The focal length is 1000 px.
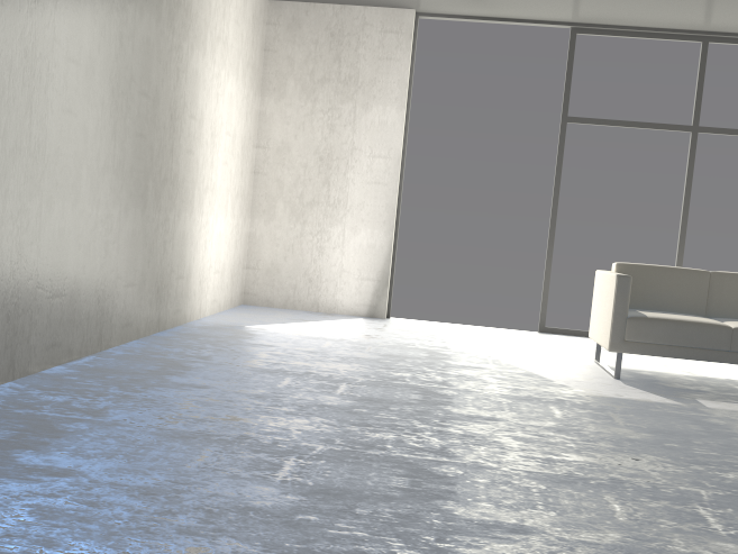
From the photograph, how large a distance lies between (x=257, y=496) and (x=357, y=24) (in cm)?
611

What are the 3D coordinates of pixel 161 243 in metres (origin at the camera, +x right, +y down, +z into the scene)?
(-1.20, -0.19, 5.72)

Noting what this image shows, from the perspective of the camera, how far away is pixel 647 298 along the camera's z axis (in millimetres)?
6246

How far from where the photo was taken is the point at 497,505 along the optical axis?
272 centimetres

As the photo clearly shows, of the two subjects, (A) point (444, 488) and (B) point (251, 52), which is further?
(B) point (251, 52)

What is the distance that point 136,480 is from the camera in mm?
2603

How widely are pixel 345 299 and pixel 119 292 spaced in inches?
131

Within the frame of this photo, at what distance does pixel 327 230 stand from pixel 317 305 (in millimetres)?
616

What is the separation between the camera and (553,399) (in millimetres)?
4719

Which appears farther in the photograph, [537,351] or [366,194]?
[366,194]

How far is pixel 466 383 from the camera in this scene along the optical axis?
4.96m

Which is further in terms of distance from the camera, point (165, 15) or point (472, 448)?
point (165, 15)

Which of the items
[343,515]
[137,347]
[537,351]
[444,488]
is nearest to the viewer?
[343,515]

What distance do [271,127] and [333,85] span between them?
1.99 ft

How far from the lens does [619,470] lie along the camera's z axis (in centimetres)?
332

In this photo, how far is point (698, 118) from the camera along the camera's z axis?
318 inches

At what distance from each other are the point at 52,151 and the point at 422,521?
2.39m

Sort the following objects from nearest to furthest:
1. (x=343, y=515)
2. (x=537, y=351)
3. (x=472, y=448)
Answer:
(x=343, y=515)
(x=472, y=448)
(x=537, y=351)

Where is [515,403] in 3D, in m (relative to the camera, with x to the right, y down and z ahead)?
(0.65, 0.57, 4.48)

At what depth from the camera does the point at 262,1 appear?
7.92 meters

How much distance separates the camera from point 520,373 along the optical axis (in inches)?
218

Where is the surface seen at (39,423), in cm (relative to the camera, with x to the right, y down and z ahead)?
(-106, 47, 316)

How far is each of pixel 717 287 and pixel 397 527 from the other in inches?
171
